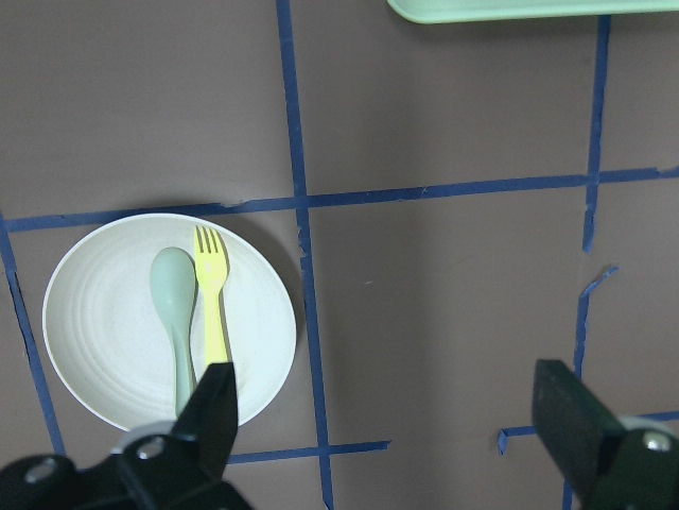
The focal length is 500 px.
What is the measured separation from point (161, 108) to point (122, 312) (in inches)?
6.78

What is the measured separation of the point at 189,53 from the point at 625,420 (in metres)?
0.504

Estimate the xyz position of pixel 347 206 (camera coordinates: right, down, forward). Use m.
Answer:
(-0.001, -0.038, 0.405)

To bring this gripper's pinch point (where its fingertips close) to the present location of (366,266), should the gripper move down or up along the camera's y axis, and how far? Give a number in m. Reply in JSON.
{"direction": "up", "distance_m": 0.028}

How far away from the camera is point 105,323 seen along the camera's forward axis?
0.420 metres

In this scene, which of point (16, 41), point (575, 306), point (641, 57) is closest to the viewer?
point (16, 41)

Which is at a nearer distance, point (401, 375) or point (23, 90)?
point (23, 90)

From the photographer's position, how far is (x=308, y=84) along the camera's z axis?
0.377 meters

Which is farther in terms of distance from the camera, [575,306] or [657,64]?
[575,306]

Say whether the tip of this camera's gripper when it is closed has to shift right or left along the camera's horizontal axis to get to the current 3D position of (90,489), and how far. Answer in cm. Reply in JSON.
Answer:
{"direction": "left", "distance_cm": 6.1}

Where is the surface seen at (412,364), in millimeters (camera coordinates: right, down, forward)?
(57, 100, 447)

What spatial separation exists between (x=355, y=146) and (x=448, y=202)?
0.292ft

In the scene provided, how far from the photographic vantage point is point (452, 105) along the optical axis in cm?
38.7

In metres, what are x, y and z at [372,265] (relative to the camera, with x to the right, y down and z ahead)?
(0.021, 0.010, 0.419)

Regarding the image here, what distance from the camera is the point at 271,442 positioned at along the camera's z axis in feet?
1.513

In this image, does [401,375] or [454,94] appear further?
[401,375]

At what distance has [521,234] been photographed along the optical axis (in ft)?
1.375

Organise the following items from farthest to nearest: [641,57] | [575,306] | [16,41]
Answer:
1. [575,306]
2. [641,57]
3. [16,41]

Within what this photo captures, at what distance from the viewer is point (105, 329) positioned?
0.422 m

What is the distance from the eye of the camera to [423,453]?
47.2 cm

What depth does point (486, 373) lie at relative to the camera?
1.486ft

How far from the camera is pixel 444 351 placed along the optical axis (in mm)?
445

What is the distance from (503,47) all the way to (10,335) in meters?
0.466

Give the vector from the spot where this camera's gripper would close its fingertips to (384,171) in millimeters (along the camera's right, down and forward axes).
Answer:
(18, -104, 239)

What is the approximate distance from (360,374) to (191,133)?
0.817 ft

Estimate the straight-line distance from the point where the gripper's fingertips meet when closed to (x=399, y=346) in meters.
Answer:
0.287

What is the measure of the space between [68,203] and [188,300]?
12.0 cm
